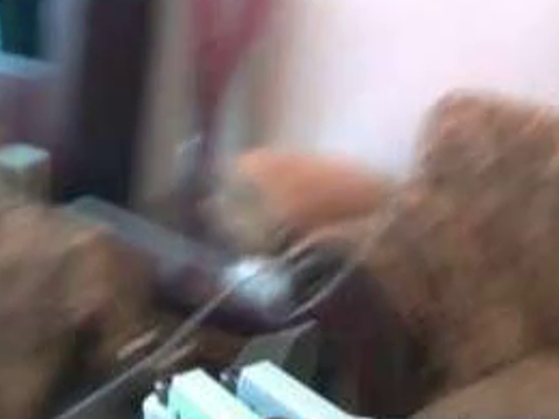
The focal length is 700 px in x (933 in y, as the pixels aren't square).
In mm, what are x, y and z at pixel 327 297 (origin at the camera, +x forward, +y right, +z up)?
(1524, 107, -138)

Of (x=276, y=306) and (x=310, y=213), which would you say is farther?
(x=310, y=213)

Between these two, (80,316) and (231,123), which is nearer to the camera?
(80,316)

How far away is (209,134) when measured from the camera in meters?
2.487

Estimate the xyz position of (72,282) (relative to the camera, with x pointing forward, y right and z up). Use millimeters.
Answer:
(1205, -309, -80)

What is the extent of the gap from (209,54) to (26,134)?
0.604 m

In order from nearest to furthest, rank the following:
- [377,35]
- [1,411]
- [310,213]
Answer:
[1,411] → [310,213] → [377,35]

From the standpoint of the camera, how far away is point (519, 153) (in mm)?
1893

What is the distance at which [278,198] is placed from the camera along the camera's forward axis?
6.486ft

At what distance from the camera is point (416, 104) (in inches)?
91.44

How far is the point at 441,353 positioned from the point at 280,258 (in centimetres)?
49.9

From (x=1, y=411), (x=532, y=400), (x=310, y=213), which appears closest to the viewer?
(x=1, y=411)

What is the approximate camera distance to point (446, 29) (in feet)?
7.430

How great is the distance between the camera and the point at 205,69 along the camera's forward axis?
8.065 ft

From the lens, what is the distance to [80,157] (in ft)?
8.283

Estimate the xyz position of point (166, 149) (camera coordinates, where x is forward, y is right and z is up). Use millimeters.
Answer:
(2783, -403, 177)

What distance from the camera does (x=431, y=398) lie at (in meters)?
1.488

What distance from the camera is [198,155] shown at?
247.2 cm

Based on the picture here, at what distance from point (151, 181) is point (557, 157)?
156.1 cm

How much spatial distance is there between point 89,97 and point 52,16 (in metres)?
0.225

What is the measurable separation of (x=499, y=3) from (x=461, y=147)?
1.570ft

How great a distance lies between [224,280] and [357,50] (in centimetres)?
87.9

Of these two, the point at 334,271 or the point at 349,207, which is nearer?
the point at 334,271
